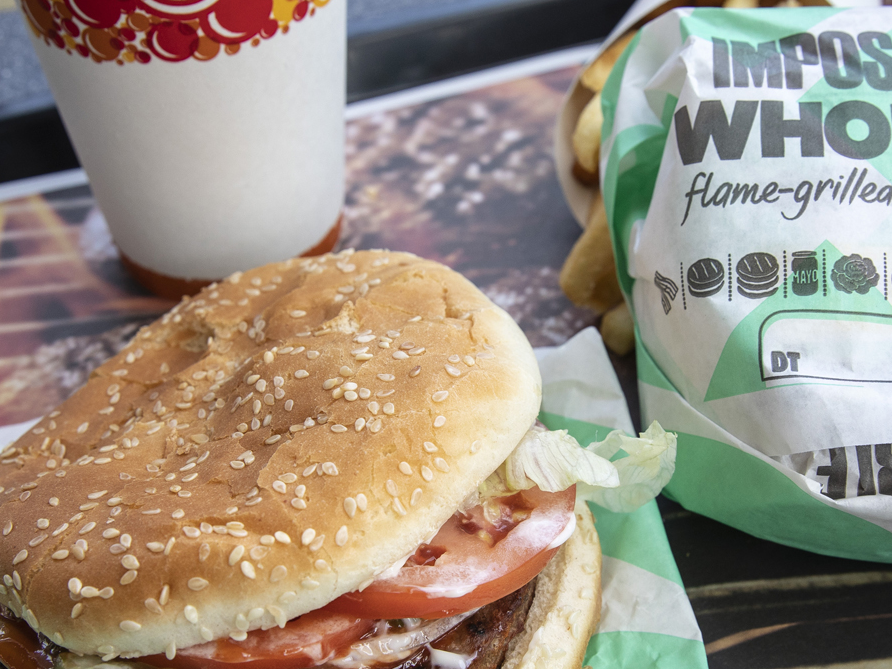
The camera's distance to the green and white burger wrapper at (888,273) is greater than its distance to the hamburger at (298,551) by 3.6 centimetres.
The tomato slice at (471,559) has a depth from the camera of 24.0 centimetres.
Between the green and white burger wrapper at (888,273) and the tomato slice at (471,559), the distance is 9.8 centimetres.
